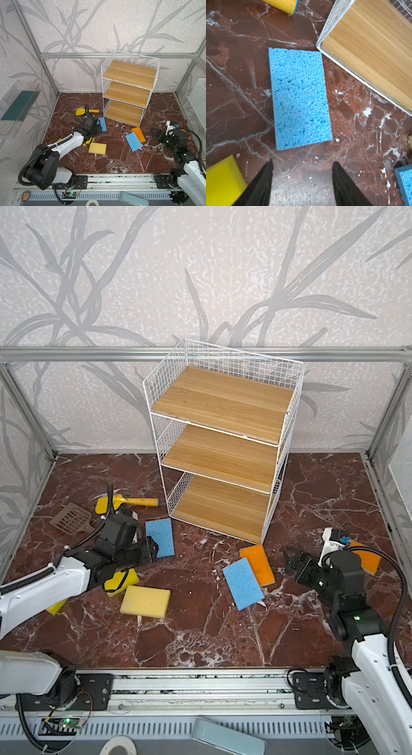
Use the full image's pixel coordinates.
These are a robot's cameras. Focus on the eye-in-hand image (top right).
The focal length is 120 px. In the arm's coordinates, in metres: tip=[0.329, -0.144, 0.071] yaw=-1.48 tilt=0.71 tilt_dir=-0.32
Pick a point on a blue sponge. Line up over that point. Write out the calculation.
Blue sponge: pixel (300, 98)
Going straight down, the gripper lands at: (284, 151)
Gap right in the picture ≈ 0.017 m
Gap up in the picture ≈ 0.067 m
Picture right, in the arm's axes = (cos(yaw), sin(yaw)) = (cos(-1.48), sin(-1.48)) = (0.091, -0.996)
Picture up, in the arm's axes = (-sin(yaw), cos(yaw)) = (0.996, 0.091)
Move = gap right * picture right + gap up * picture up = 0.017 * (0.091, -0.996) + 0.067 * (0.996, 0.091) = (0.068, -0.011) m
New position = tip + move = (0.329, -0.144) + (0.068, -0.011) = (0.397, -0.155) m
Length of the move = sqrt(0.068^2 + (-0.011)^2) = 0.069 m
Already lined up (within 0.02 m)? 0.069 >= 0.02, so no
